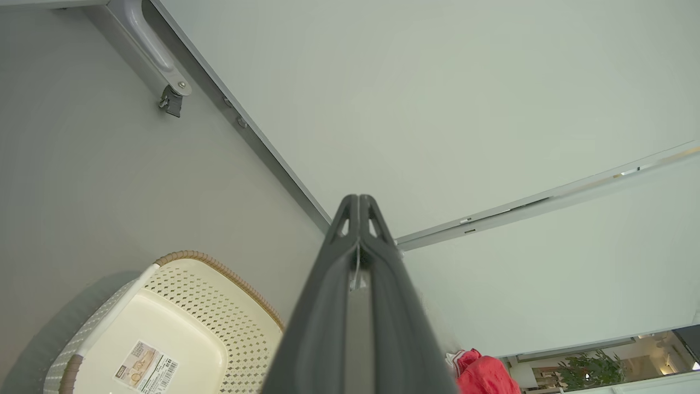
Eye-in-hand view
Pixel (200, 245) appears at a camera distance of 55.9 cm.
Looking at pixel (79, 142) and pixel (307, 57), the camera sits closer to pixel (79, 142).
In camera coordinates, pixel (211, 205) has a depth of 61.3 cm.
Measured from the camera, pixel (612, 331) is 113.8 cm away.
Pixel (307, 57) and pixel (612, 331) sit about 167.5 cm from each other.
